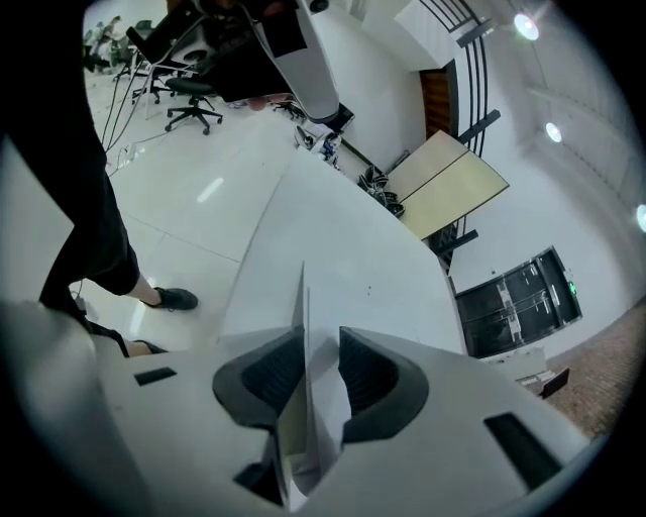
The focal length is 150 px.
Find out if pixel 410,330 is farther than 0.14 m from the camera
yes
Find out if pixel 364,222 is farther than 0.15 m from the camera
yes
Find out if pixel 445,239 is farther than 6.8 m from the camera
no
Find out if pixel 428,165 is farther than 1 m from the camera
yes
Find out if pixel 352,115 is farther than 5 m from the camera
no
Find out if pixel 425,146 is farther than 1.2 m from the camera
yes
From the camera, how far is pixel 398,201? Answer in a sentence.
From the lens, pixel 398,201 is about 2.54 m away.
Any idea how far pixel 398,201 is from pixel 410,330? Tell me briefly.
Straight-line distance, pixel 398,201 to pixel 410,330: 2.86 m.
